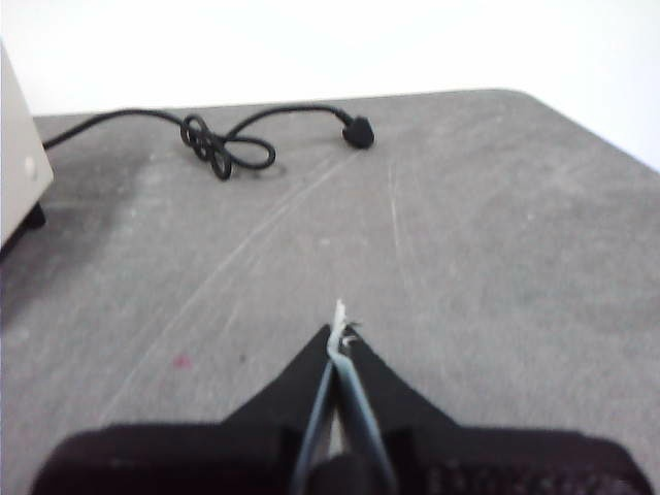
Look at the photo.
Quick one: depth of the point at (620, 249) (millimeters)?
The depth is 378 millimeters.
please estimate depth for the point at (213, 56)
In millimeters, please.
Approximately 675 millimeters.
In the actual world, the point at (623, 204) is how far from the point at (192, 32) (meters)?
I'd say 0.581 meters.
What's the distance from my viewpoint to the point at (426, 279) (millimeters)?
Roughly 348 millimeters.
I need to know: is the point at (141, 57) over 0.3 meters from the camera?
Yes
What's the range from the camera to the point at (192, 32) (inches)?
25.8 inches.
